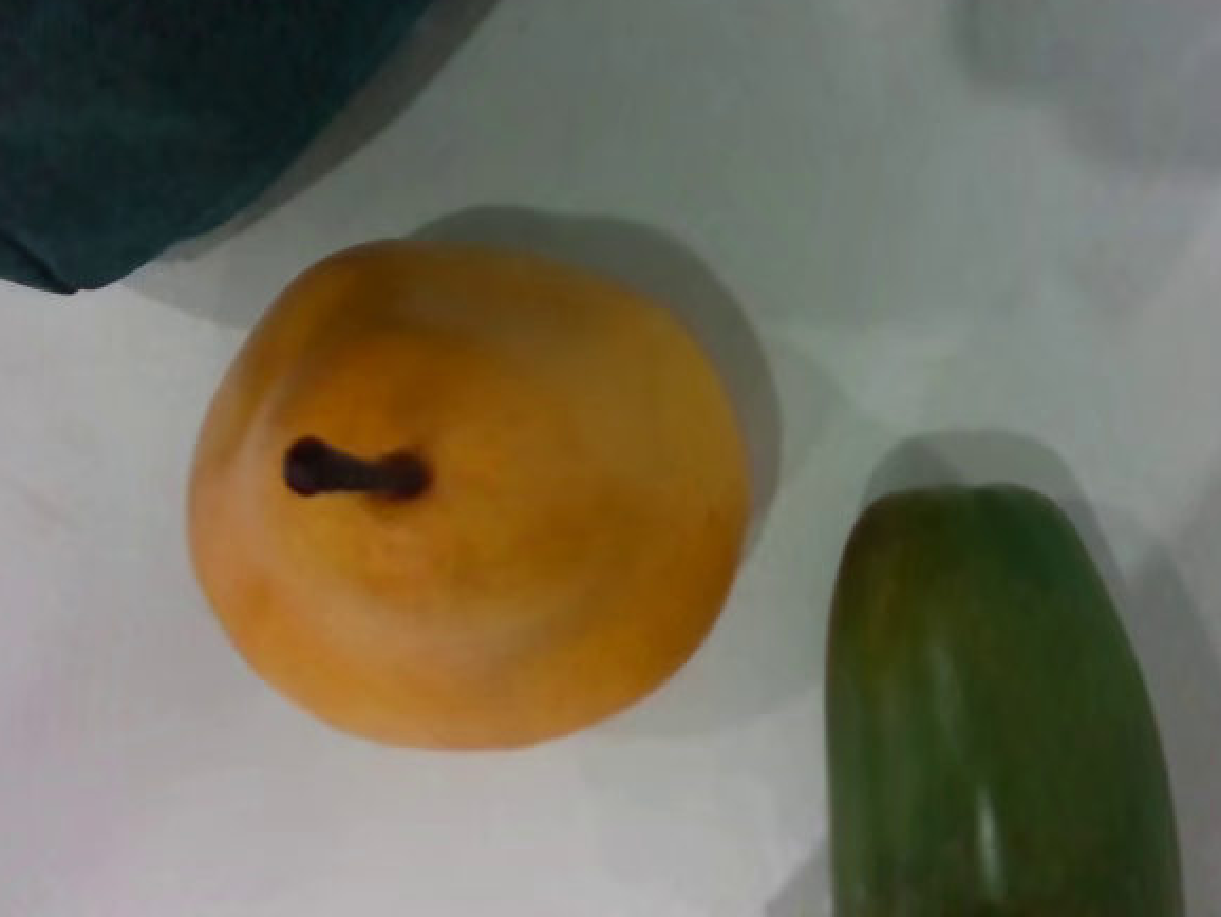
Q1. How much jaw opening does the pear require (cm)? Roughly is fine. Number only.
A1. 8

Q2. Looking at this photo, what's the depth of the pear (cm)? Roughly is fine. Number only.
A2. 15

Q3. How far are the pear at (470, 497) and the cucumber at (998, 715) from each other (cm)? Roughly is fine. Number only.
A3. 7

